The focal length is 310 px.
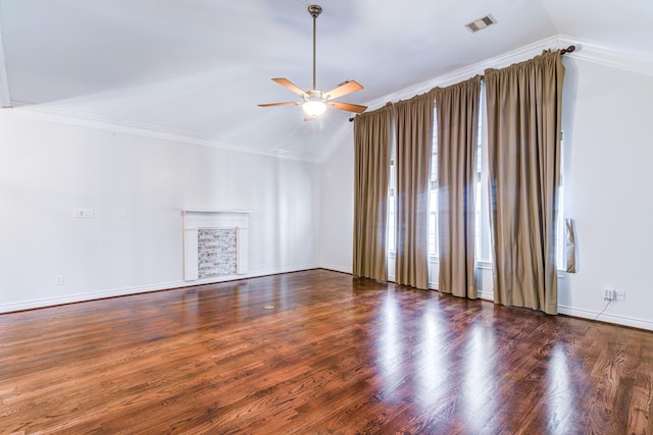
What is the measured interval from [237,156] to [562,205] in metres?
5.12

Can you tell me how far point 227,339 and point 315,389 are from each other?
1.25 m

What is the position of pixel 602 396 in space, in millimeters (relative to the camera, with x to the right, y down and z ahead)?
(1814, 1180, 2049)

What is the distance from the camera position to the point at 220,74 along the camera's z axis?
4219mm

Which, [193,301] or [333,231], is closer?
[193,301]

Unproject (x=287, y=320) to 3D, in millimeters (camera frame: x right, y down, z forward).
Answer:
(-452, 1185, 3584)

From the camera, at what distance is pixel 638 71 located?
321 cm

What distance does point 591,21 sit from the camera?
3.09 meters

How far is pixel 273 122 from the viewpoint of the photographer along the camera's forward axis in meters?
5.67

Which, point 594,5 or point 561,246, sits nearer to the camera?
point 594,5

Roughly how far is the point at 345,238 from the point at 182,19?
15.1ft

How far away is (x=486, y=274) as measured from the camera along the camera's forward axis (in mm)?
4352

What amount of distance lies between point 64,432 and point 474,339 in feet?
10.3

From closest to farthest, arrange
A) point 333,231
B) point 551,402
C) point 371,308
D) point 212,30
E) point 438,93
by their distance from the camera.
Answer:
point 551,402, point 212,30, point 371,308, point 438,93, point 333,231

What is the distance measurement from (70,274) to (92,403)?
121 inches

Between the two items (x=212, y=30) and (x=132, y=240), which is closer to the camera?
(x=212, y=30)

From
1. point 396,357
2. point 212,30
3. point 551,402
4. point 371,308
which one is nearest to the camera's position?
point 551,402

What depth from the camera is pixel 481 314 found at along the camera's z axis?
12.3 ft

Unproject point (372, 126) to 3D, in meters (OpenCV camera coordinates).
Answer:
(0.86, -1.68, 5.77)

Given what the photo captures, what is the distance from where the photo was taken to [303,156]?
682 cm

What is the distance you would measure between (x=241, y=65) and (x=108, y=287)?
3.70 metres

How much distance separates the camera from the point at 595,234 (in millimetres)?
3486

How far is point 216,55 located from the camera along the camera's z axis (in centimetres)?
379
